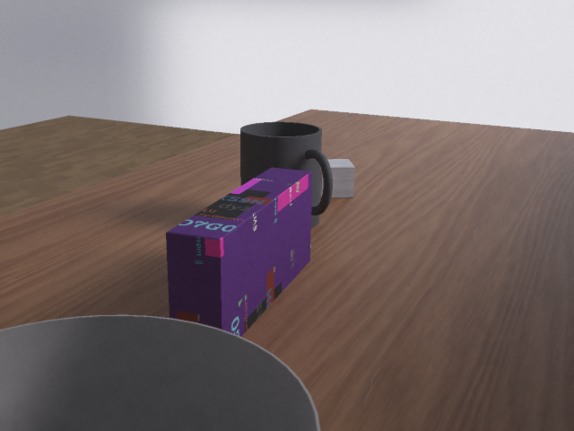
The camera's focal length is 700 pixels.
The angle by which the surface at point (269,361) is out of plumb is 1°.
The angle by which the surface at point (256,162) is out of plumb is 0°.
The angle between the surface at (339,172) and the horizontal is 90°.
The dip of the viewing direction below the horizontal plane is 18°.
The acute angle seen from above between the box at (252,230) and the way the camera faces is 20°.
